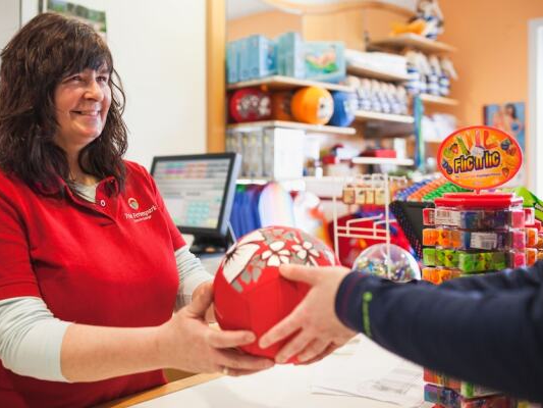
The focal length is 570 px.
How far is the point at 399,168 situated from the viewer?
17.0ft

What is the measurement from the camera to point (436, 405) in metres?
1.33

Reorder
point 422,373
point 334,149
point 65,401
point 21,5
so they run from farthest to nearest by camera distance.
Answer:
point 334,149 → point 21,5 → point 422,373 → point 65,401

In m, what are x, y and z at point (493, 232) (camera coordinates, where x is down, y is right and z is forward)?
(0.06, 0.50, 1.29)

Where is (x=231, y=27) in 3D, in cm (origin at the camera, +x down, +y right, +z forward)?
(-125, -28, 403)

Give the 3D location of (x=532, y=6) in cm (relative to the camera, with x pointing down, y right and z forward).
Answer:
(-177, 234, 516)

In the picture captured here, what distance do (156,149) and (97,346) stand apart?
2533 millimetres

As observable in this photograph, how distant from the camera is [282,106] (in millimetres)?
3907

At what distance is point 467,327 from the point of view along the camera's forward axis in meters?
0.70

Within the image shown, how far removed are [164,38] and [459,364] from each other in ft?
10.7

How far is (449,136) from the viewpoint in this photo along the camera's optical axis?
152 centimetres

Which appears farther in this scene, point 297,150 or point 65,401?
point 297,150

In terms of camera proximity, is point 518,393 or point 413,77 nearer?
point 518,393

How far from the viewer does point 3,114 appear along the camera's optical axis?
4.46ft

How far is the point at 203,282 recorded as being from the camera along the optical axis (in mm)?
1571

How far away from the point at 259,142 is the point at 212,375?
2397mm

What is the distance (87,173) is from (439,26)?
15.5 feet

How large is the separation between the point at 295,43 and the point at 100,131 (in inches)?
101

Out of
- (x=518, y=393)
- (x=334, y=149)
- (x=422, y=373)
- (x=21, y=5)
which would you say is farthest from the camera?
(x=334, y=149)

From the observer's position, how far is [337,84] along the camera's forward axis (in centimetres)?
425

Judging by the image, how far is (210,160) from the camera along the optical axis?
2812 mm

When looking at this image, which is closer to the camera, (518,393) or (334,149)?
(518,393)

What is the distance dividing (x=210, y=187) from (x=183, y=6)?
5.05 ft
